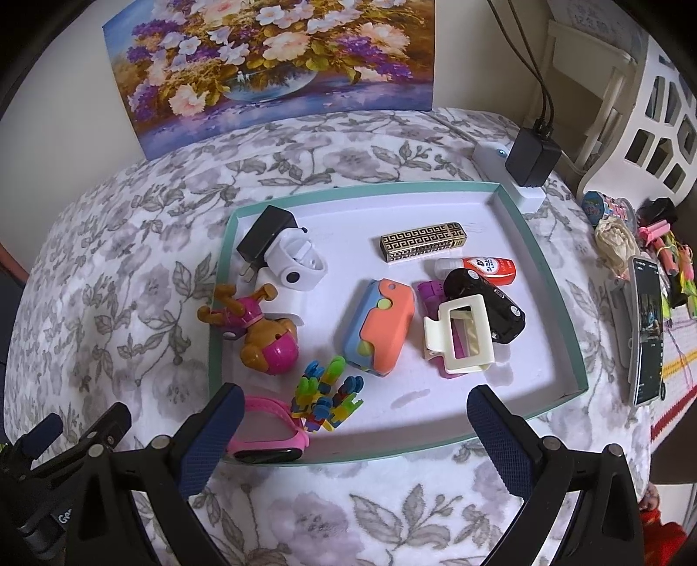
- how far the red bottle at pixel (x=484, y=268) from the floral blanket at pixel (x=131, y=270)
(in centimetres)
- Just about 40.7 centimetres.
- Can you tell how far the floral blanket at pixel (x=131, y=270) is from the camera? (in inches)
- Its depth is about 10.2 inches.
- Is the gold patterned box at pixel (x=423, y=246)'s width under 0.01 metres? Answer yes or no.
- no
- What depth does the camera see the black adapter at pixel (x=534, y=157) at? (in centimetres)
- 20.4 centimetres.
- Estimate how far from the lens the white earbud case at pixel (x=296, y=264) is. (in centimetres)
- Roughly 18.2 centimetres from the viewpoint.
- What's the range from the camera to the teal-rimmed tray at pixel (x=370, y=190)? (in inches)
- Depth: 9.8 inches.
